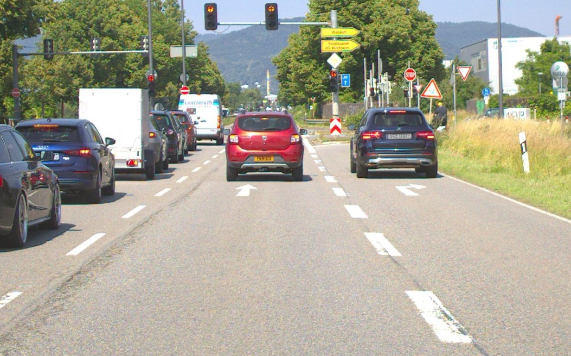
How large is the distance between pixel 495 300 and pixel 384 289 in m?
1.13

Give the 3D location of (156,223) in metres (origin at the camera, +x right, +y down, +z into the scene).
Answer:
(-1.78, 0.63, 21.94)

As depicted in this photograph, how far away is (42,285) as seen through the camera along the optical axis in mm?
14237

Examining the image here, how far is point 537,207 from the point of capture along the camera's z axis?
2528 centimetres

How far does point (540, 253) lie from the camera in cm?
1724

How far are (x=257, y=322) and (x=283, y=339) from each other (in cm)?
90

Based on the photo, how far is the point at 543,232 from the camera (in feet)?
65.6

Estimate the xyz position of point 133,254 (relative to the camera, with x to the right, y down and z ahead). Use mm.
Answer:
(-1650, 826, 17338)

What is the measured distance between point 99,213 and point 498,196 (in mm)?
7820

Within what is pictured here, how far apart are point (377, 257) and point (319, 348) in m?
6.41

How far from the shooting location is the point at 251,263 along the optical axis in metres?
16.2

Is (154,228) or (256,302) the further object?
(154,228)

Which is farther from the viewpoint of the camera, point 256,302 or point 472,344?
point 256,302

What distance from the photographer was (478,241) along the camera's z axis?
1868cm

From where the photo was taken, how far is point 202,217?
2329 centimetres

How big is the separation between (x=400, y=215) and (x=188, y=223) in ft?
10.9

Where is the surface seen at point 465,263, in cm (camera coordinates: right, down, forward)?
(183, 87, 1623)

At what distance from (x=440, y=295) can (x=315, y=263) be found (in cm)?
309

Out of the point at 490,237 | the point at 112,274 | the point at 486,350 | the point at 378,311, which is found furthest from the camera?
the point at 490,237

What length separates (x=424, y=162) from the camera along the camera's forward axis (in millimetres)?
35534

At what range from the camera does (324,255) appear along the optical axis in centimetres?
1711

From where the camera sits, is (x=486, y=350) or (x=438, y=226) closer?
(x=486, y=350)

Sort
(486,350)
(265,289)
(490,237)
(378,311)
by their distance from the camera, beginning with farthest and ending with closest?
(490,237) → (265,289) → (378,311) → (486,350)
